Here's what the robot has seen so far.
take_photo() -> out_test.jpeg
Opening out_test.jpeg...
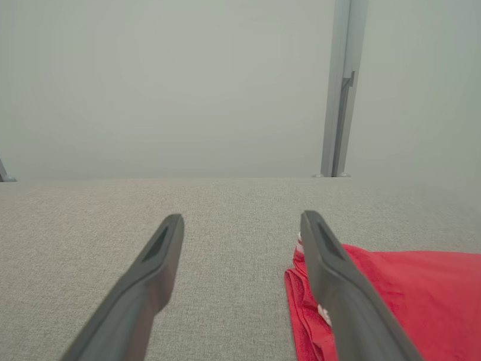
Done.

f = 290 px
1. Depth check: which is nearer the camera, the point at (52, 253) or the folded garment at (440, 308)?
The folded garment at (440, 308)
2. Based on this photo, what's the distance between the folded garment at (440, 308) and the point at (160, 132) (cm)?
~72.5 cm
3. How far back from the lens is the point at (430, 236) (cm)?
~33.8 cm
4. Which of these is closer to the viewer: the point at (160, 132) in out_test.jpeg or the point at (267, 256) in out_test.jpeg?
The point at (267, 256) in out_test.jpeg
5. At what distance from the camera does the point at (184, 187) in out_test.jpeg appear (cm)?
~46.4 cm
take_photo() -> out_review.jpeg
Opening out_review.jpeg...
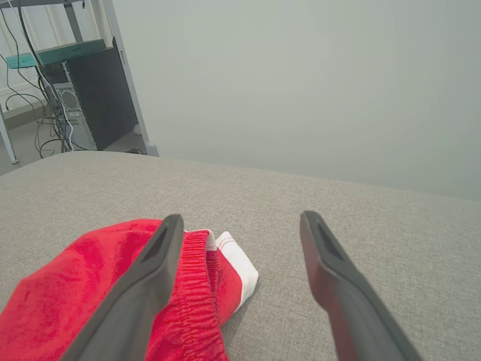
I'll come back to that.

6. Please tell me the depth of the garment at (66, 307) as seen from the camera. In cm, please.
~12.7 cm
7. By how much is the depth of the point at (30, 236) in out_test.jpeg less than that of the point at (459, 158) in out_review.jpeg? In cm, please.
21.6 cm
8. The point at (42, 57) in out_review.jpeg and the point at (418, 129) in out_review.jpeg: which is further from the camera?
The point at (42, 57) in out_review.jpeg
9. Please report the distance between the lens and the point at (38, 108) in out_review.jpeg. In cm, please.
~193.4 cm
